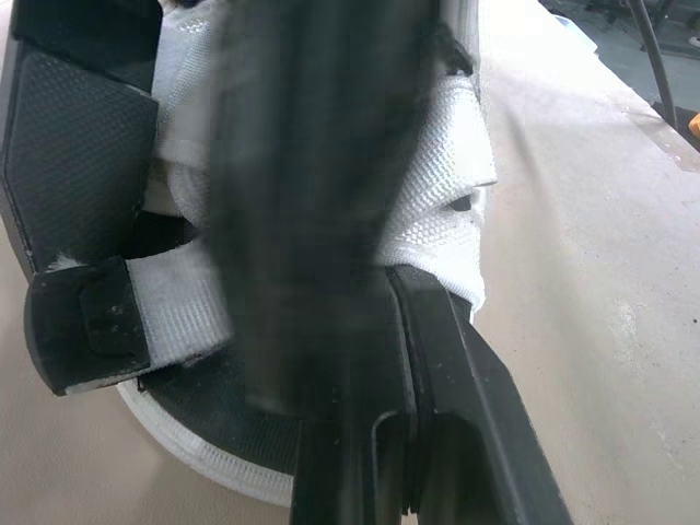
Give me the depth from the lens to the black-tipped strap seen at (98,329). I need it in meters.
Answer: It's roughly 0.083 m from the lens.
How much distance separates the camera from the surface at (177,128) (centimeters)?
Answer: 9.3 cm, roughly.
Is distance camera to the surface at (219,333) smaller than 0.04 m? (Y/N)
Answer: N
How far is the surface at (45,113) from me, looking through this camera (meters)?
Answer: I'd estimate 0.080 m.
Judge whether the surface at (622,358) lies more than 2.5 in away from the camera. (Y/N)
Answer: Y
